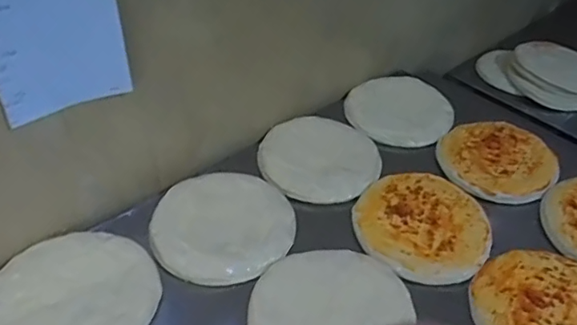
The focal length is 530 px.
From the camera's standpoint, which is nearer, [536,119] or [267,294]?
[267,294]

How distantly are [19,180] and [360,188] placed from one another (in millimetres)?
462

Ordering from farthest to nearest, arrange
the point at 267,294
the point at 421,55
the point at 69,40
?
the point at 421,55
the point at 267,294
the point at 69,40

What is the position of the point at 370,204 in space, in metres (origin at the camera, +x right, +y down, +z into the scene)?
(0.124, 0.063, 0.797)

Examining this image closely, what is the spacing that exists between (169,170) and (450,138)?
1.569ft

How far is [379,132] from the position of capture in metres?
0.94

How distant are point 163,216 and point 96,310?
0.15 metres

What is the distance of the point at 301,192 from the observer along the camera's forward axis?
0.83 metres

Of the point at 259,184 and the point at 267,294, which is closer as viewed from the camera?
the point at 267,294

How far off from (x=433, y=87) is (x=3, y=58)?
0.75m

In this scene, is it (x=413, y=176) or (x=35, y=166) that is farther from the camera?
(x=413, y=176)

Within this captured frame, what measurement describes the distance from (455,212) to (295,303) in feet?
0.93

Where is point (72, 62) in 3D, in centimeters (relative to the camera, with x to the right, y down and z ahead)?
(-24.7, -11.6, 64.2)

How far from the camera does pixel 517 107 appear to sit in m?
1.16

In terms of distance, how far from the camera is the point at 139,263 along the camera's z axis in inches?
28.29

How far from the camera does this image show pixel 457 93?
112.2 cm

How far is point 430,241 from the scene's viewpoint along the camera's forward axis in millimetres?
751

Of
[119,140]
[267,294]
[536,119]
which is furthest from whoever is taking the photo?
[536,119]

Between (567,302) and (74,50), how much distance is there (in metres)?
0.68

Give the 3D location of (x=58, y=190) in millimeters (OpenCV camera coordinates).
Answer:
(-297, 36, 729)

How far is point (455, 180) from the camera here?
86.3cm

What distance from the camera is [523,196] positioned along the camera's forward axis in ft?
2.72

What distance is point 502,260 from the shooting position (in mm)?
723
